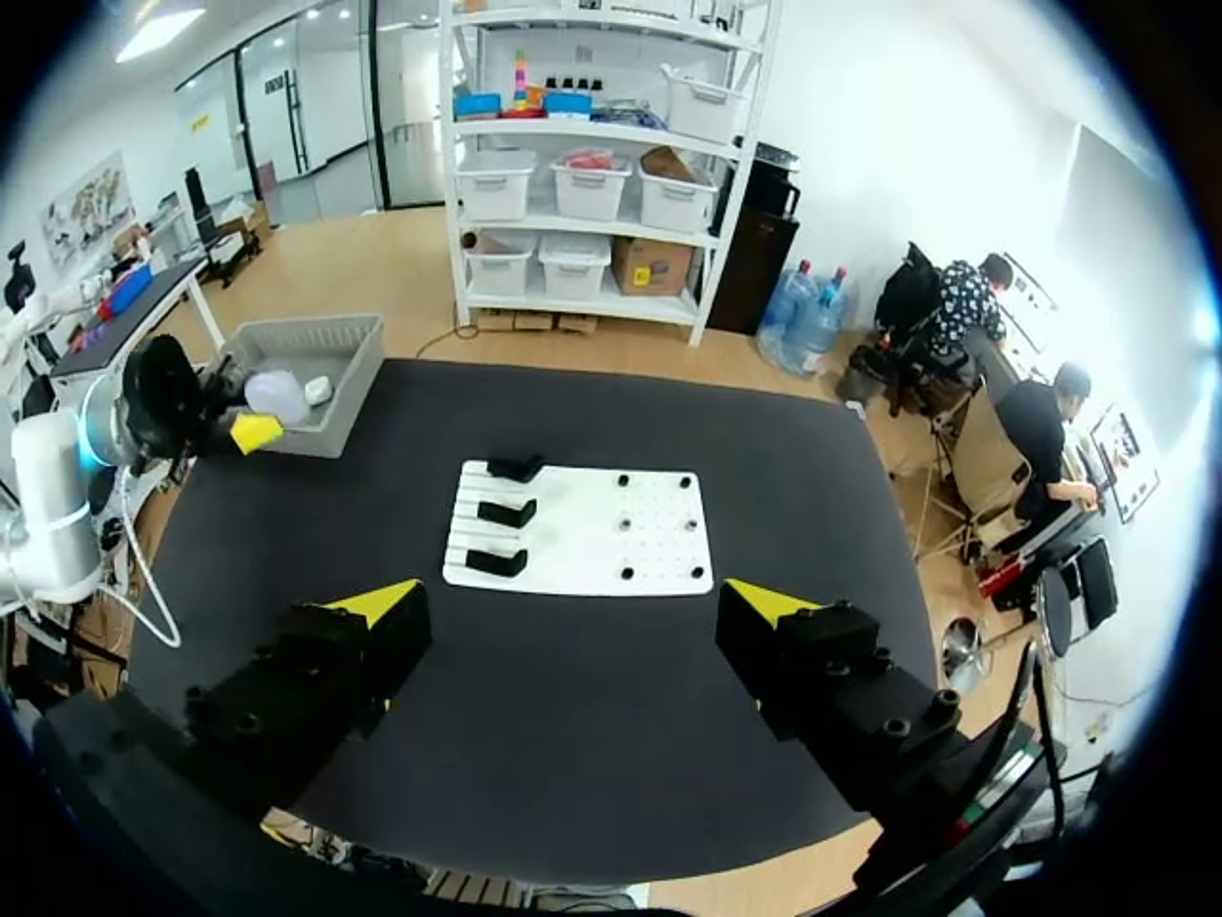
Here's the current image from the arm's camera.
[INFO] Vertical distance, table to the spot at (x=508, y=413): 0.00 m.
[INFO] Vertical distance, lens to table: 0.42 m.
